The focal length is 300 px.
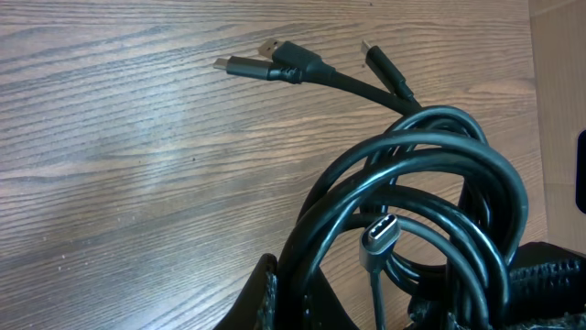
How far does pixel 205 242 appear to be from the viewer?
33.3 centimetres

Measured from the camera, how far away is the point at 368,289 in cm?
44.9

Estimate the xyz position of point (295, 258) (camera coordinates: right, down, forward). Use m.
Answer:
(0.000, 0.027, 0.087)

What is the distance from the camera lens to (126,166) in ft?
0.967

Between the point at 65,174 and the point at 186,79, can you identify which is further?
the point at 186,79

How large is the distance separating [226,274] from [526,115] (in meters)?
0.714

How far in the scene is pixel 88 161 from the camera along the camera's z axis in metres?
0.279

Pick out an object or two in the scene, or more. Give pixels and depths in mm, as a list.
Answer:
- silver-rimmed oval connector (378, 233): 101 mm

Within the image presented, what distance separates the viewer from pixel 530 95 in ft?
2.187

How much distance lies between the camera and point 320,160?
403 millimetres

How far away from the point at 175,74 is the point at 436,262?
504 mm

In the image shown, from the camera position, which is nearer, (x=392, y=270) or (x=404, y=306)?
(x=392, y=270)

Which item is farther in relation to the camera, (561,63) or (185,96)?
(561,63)

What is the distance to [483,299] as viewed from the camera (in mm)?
110

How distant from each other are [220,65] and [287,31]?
108 millimetres

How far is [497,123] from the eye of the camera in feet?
1.984

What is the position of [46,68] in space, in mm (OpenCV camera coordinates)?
(-221, -87, 263)

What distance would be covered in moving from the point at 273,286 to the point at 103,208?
10.92 inches
